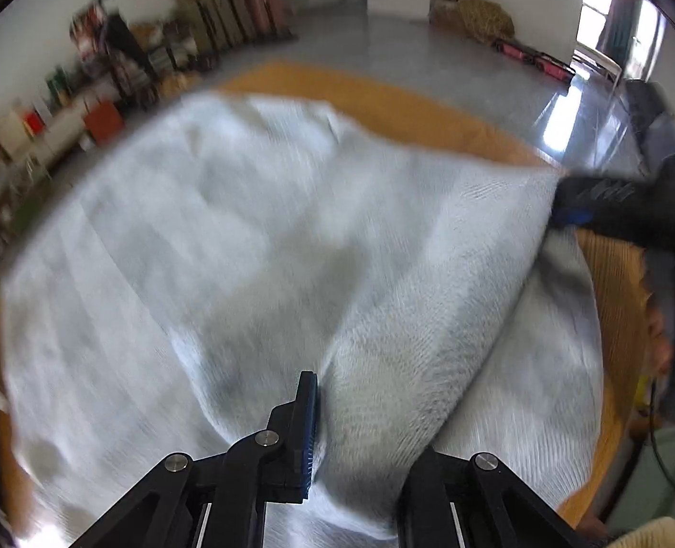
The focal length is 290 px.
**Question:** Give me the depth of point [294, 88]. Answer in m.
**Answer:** It's 0.39 m away.

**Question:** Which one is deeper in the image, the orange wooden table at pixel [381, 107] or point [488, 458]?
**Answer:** That would be the orange wooden table at pixel [381, 107].

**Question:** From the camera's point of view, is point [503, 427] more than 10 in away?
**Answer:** Nope

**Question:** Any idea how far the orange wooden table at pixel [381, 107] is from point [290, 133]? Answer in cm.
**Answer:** Roughly 13 cm.

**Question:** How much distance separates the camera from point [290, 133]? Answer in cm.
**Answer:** Roughly 29 cm.

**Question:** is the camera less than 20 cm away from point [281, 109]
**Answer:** Nope

